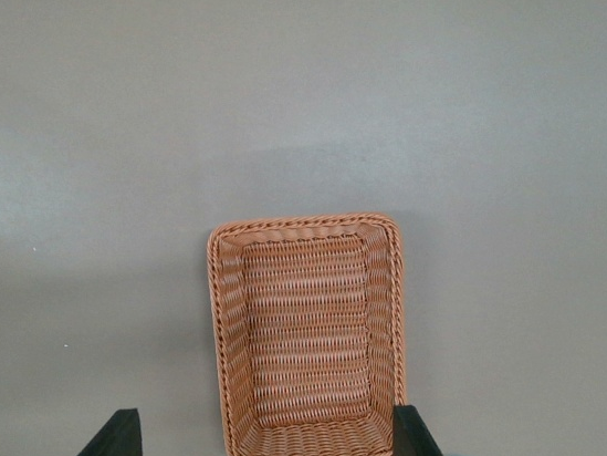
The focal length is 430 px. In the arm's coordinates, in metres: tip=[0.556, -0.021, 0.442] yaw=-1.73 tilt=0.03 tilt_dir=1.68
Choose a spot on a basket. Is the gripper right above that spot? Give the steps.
Basket: at (306, 289)
Where the gripper would land: (295, 262)
Offset right in the image: about 0.015 m
Offset up in the image: about -0.038 m
Image right, in the arm's axes = (cos(yaw), sin(yaw)) = (cos(-1.73), sin(-1.73)) = (-0.159, -0.987)
Image up, in the arm's axes = (-sin(yaw), cos(yaw)) = (0.987, -0.159)
Move = offset right * image right + offset up * image up = 0.015 * (-0.159, -0.987) + (-0.038) * (0.987, -0.159) = (-0.040, -0.009) m
Target = tip + move = (0.556, -0.021) + (-0.040, -0.009) = (0.516, -0.030) m
Length of the move = sqrt((-0.040)^2 + (-0.009)^2) = 0.041 m
Lined up (within 0.02 m)? 0.041 >= 0.02, so no
